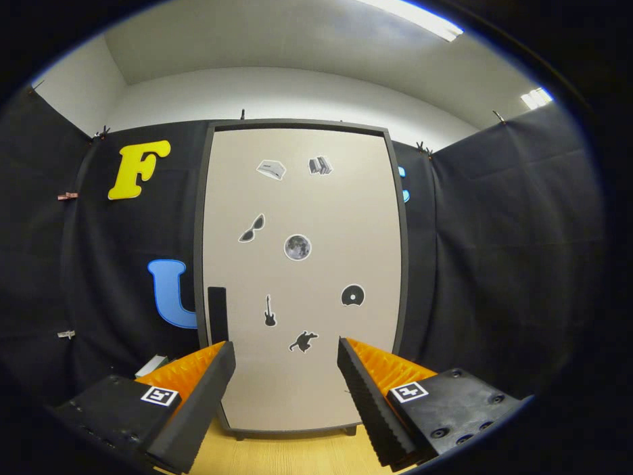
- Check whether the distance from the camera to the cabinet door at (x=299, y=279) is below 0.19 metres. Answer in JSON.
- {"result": false}
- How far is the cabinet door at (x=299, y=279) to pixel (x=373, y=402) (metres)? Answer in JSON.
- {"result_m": 0.286}
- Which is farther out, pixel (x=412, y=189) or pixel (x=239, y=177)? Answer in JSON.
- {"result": "pixel (x=412, y=189)"}
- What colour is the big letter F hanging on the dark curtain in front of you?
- The letter F is yellow.
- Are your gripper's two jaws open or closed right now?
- Open
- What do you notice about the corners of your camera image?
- Dark, with heavy vignetting
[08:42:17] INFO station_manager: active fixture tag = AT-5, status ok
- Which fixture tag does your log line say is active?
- The active fixture tag is AT-5.
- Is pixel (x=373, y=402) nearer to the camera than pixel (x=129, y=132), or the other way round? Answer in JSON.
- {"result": "pixel (x=373, y=402)"}
